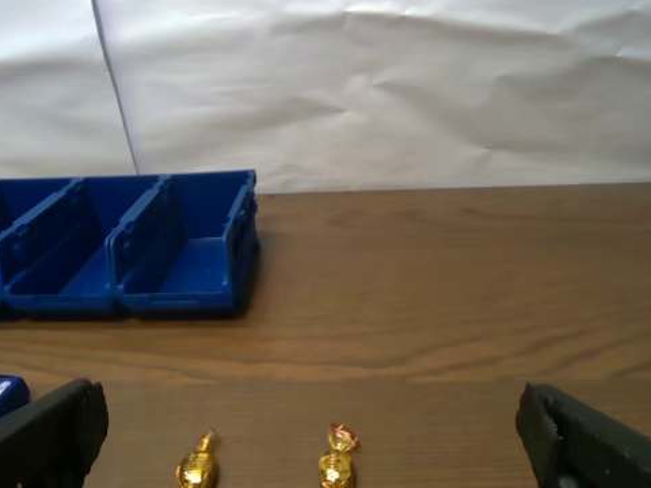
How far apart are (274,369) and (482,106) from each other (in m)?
0.41

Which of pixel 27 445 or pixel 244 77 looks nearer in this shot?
pixel 27 445

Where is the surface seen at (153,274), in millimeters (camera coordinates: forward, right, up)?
(416, -162, -29)

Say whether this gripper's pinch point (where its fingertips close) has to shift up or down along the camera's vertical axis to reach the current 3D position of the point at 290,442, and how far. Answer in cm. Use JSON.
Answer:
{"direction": "down", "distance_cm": 9.4}

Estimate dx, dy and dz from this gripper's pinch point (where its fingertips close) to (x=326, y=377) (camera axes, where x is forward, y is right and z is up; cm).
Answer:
(22.7, 0.2, -6.7)

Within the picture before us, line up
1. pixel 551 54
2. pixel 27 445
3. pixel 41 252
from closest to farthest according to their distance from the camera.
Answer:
1. pixel 27 445
2. pixel 41 252
3. pixel 551 54

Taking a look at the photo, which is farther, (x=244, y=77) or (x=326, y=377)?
(x=244, y=77)

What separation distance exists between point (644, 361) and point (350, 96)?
1.292 feet

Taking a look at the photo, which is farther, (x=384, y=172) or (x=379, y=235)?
(x=384, y=172)

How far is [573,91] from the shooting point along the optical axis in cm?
54.6

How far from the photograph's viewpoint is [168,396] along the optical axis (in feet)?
1.03

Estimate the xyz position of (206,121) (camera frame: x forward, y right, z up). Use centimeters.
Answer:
(55.5, -14.9, 15.4)

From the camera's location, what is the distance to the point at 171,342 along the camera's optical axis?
36.4 centimetres

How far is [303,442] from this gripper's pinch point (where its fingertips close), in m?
0.20

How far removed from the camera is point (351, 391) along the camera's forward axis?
12.36 inches

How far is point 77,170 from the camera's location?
59.8 centimetres

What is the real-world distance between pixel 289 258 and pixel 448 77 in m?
0.29

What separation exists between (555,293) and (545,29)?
12.23 inches

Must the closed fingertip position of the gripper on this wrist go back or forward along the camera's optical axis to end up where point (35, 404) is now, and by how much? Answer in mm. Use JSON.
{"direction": "back", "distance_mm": 22}

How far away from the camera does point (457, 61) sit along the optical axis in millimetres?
523

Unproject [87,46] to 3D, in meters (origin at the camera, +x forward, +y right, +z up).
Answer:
(0.515, -0.280, 0.232)

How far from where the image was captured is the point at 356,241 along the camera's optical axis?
501 millimetres

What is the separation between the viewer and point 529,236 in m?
0.50

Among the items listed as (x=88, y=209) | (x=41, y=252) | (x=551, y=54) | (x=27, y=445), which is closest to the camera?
(x=27, y=445)

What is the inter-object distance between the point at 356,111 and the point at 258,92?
12.0 cm

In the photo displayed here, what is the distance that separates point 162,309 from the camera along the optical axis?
1.219ft

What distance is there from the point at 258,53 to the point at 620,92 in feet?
1.45
